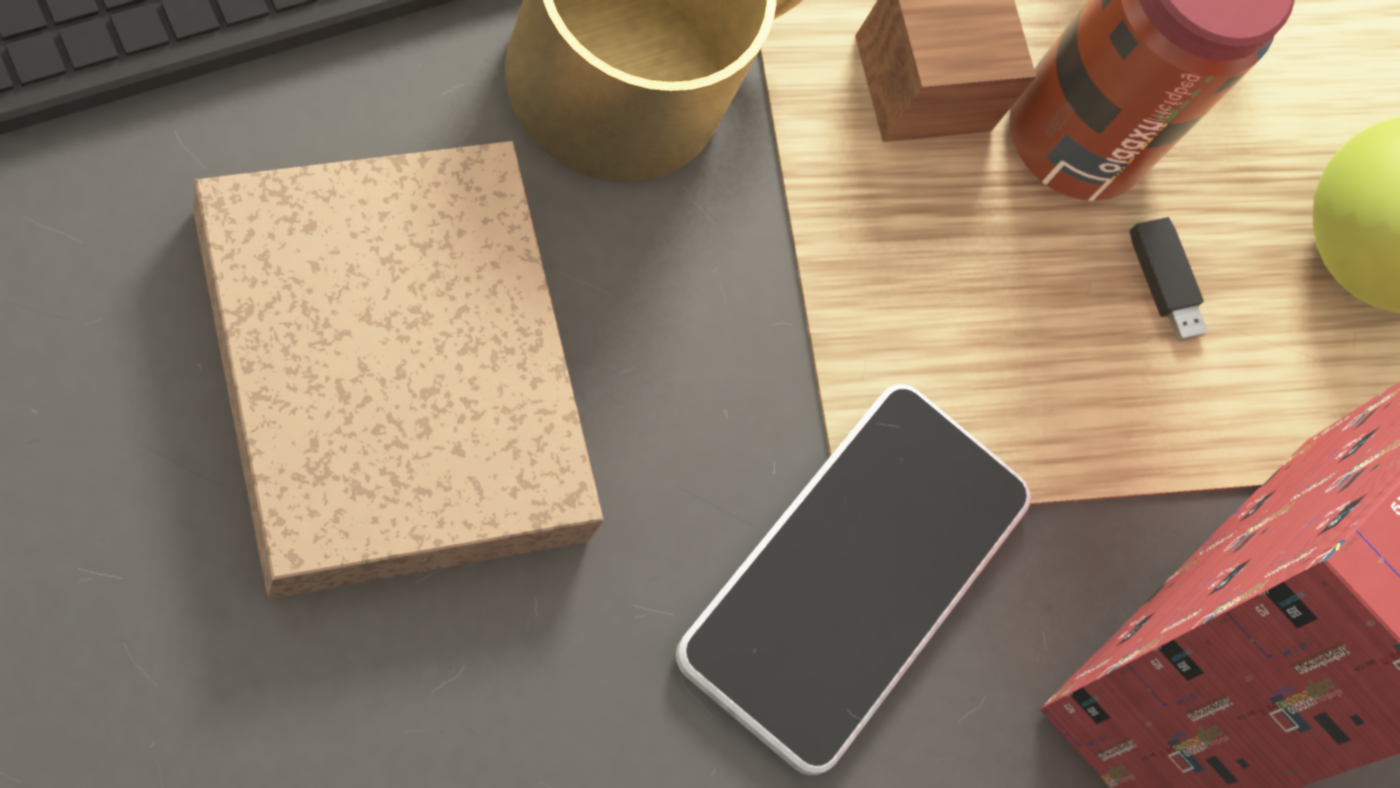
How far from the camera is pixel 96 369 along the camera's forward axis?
0.752 meters

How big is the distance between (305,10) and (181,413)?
15.9 cm

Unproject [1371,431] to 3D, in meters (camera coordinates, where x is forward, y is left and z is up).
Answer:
(0.739, -0.229, -0.013)

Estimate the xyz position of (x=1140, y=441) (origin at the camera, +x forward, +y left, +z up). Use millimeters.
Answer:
(838, -171, -18)

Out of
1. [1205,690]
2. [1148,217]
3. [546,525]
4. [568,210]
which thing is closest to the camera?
[1205,690]

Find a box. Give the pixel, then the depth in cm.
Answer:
(392, 366), 74.9 cm

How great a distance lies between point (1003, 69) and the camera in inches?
32.43

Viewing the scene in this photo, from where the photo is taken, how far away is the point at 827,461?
79.7 cm

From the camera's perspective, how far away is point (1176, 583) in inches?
31.22

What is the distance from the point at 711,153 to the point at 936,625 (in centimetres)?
20.2

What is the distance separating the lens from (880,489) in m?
0.796

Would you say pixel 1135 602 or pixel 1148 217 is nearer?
pixel 1135 602

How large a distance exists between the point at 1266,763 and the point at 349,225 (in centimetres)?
36.0

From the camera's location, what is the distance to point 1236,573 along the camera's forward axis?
0.702 metres

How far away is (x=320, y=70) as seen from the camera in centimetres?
81.1

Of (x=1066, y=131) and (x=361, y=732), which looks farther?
(x=1066, y=131)

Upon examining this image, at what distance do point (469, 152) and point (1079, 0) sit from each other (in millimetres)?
280

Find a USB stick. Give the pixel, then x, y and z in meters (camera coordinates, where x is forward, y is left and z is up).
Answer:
(1169, 276), at (0.857, -0.186, 0.047)

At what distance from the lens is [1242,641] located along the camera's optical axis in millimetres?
658
